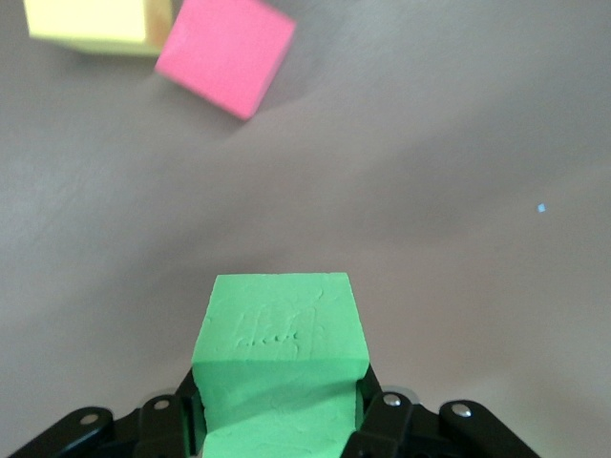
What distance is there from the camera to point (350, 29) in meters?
0.262

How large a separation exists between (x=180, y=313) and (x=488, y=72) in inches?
12.49

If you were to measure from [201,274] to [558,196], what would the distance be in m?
0.311

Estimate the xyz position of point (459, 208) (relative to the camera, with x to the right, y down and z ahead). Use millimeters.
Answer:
(128, -19, 310)

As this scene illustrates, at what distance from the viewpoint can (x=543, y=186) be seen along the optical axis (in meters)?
0.309

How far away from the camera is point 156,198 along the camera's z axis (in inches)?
11.47

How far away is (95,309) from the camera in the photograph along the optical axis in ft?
1.040

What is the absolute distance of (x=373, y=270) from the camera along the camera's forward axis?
32.4cm

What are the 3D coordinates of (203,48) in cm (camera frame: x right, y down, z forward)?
(-5.9, -10.4, 21.0)

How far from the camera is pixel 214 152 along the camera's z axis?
283mm

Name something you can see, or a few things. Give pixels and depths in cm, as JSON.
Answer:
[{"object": "green cube", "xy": [278, 367], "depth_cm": 12.2}]

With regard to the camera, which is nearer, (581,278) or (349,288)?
(349,288)

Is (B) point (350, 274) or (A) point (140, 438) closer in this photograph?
(A) point (140, 438)

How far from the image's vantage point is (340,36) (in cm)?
26.3

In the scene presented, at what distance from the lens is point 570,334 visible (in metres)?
0.360

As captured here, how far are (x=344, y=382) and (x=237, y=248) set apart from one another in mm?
201

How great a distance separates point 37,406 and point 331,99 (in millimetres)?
385

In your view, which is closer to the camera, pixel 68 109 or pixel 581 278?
pixel 68 109
